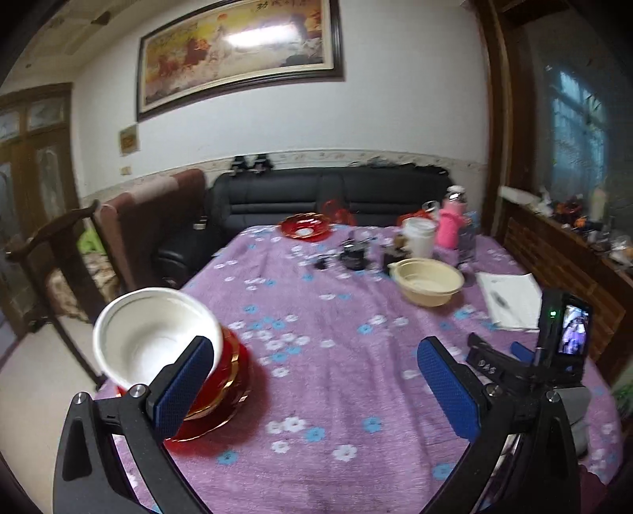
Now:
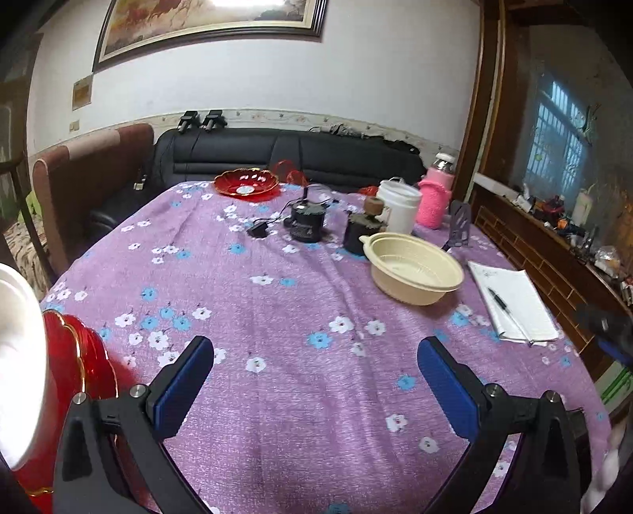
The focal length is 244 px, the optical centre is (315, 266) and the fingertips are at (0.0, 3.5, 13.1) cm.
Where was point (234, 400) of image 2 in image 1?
[315, 363]
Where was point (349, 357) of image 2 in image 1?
[382, 337]
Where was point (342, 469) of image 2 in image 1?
[377, 397]
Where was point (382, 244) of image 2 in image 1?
[405, 267]
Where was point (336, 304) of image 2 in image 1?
[376, 308]
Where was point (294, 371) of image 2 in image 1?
[351, 346]
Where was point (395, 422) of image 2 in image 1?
[410, 374]
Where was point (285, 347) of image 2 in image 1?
[344, 334]
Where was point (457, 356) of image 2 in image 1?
[459, 339]
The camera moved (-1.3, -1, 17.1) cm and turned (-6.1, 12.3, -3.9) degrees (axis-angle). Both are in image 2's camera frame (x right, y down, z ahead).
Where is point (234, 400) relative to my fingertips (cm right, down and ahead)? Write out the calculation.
Same point in image 1: (315, 363)
Lens distortion: too large to triangulate
Depth by eye ≈ 17.4 cm
Right of the camera ≈ -6.8 cm
Down from the camera ≈ 11.2 cm
Offset = (right, down, depth) - fingertips = (-6.8, 11.2, 17.4) - (0.0, 3.5, 13.1) = (-6.8, 7.7, 4.3) cm
If I closed now, would that point be between the fingertips? no
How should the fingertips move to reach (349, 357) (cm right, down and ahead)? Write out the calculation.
Same point in image 1: (382, 337)
Lens distortion: small
Without the rotation = (382, 337) rotated by (6.1, -12.3, 3.9) degrees = (323, 310)
Shift in y = 310 - 357 = -47 px
Pixels from centre = 310 - 266 = 44 px
Depth = (focal length · move down - pixels from centre · move ahead) / shift = (244 · (-1) - 44 · 17.1) / (-47) = (-244 - 752.4) / (-47) = -996.4 / (-47) = 21.2 cm
Right of the camera ≈ 3.1 cm
Down from the camera ≈ 8.3 cm
Offset = (right, down, depth) - fingertips = (3.1, 8.3, 21.2) - (0.0, 3.5, 13.1) = (3.1, 4.8, 8.1) cm
If I closed now, would that point be between the fingertips? no
